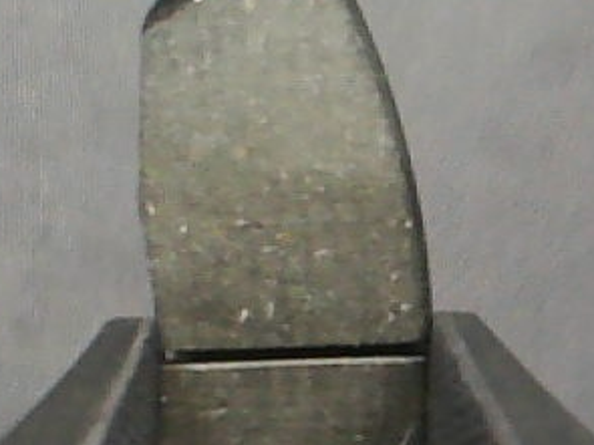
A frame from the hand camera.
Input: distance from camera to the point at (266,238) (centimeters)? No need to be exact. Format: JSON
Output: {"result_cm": 12}
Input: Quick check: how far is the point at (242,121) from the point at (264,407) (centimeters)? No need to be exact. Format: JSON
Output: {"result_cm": 4}
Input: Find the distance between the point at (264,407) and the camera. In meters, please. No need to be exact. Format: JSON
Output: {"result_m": 0.12}
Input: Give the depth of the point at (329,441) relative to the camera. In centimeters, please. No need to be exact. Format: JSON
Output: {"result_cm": 13}
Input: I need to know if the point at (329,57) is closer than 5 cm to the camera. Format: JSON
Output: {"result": false}
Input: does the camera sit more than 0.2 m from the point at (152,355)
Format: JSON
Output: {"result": false}
